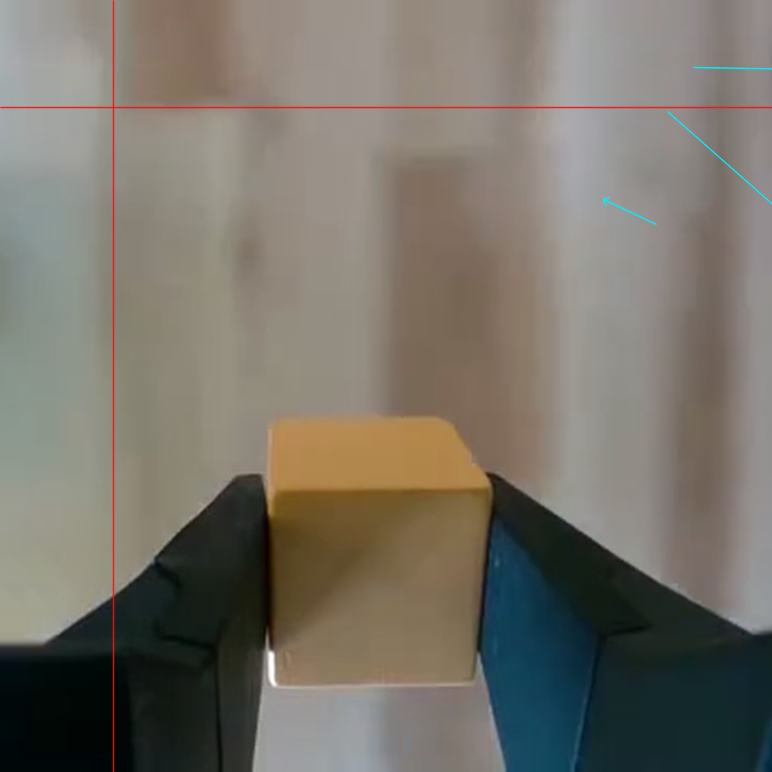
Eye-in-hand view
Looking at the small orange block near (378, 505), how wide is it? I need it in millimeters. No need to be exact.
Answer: 28
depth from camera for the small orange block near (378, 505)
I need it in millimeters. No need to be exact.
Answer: 85
